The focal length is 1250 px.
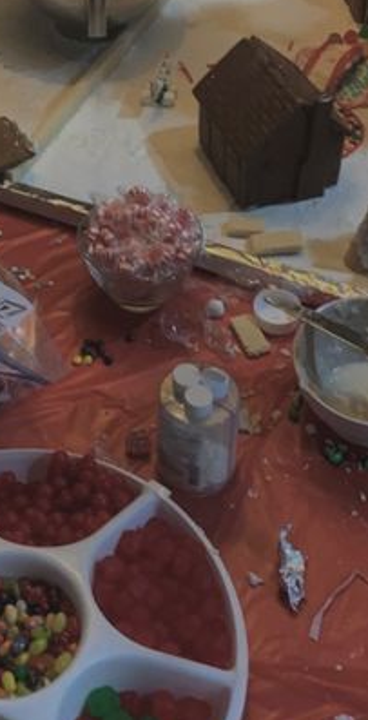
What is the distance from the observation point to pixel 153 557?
43.1 inches

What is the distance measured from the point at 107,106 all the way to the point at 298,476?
0.63m

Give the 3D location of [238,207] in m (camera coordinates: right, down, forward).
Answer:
(0.06, -0.18, 1.47)

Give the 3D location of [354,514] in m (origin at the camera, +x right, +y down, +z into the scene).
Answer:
(0.16, 0.14, 1.19)

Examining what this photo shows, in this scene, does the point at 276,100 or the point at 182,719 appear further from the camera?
the point at 276,100

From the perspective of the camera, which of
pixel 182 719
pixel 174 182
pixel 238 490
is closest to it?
pixel 182 719

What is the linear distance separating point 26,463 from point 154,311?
0.28m

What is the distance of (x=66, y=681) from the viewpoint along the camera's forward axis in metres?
0.98

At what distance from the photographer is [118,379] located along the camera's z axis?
4.23 ft

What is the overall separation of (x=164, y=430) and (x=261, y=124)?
16.6 inches

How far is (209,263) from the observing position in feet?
4.59

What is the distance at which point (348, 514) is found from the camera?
46.8 inches

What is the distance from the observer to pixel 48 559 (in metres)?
1.05

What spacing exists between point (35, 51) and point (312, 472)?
78 centimetres

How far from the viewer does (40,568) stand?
106cm

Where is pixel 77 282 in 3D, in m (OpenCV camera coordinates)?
(-0.12, -0.09, 1.39)

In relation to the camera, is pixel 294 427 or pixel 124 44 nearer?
pixel 294 427

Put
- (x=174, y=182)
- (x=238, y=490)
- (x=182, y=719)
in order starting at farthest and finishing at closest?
(x=174, y=182)
(x=238, y=490)
(x=182, y=719)

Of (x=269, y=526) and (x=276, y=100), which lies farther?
(x=276, y=100)

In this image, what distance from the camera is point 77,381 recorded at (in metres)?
1.29

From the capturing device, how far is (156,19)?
1.76 m

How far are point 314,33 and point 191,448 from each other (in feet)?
2.77

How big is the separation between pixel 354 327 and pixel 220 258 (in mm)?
183
